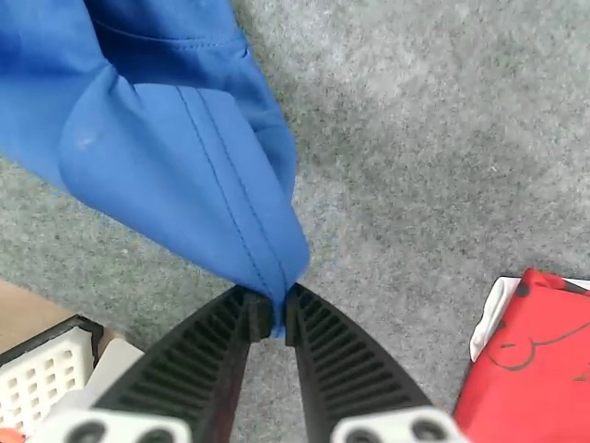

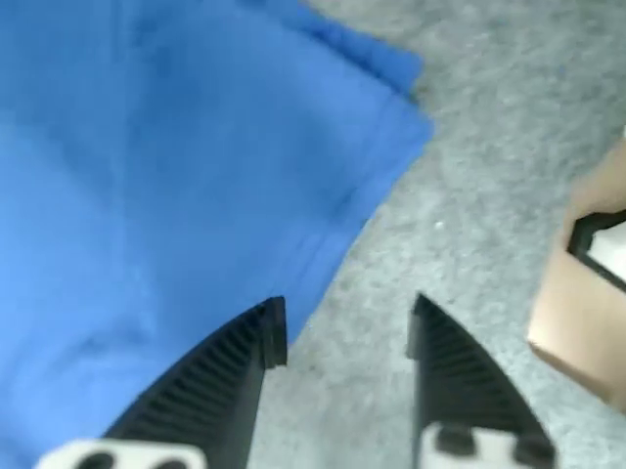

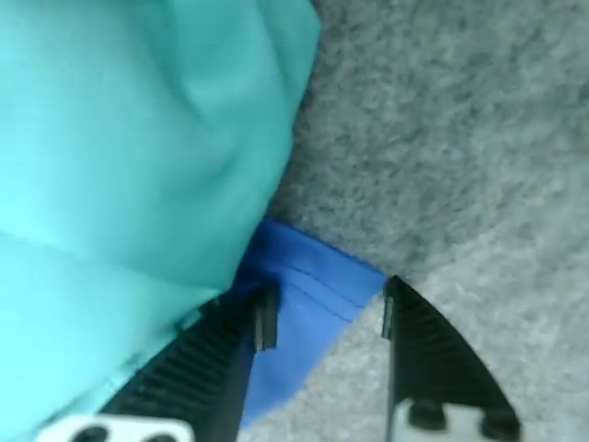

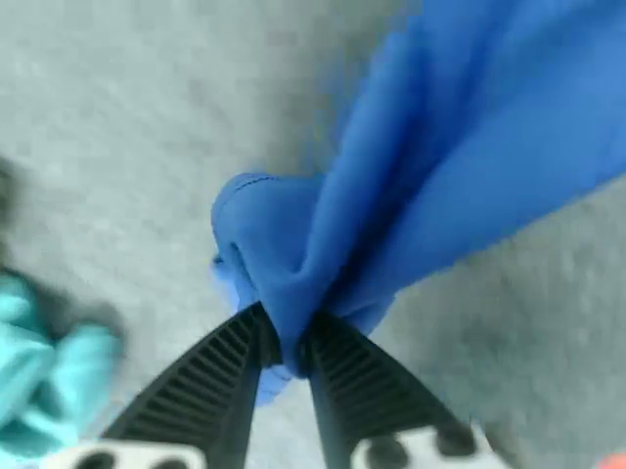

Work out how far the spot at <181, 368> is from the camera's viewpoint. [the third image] 9.1cm.
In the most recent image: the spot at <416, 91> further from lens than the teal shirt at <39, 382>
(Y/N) N.
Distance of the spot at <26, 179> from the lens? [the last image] 25.6cm.
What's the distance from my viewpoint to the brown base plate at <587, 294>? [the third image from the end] 17.9cm.
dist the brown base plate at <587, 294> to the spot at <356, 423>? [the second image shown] 11.2cm.
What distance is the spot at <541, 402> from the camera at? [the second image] 19.3cm.
